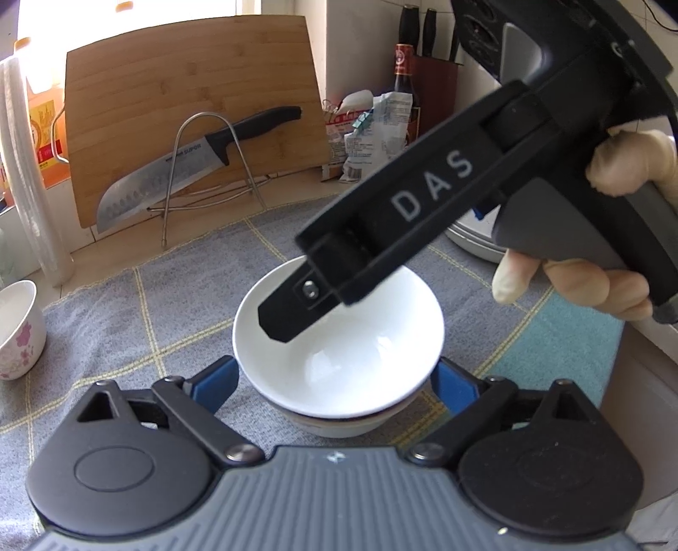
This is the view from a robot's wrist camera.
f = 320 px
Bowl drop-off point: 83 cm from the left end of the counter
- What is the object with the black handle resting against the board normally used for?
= It is a kitchen knife, normally used for cutting and chopping food.
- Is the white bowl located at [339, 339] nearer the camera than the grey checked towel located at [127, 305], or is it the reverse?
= white bowl
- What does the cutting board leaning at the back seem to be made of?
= The cutting board seems to be made of wood or bamboo.
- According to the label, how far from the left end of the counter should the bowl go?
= The bowl should go 83 cm from the left end of the counter.
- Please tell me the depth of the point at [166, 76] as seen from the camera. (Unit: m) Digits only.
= 0.292
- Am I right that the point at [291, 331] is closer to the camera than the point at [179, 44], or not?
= Yes
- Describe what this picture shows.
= A black gripper with blue pads is around a white bowl on a grey cloth on a kitchen counter, while a gloved hand holds a device marked DAS, and a knife and a cutting board stand behind.
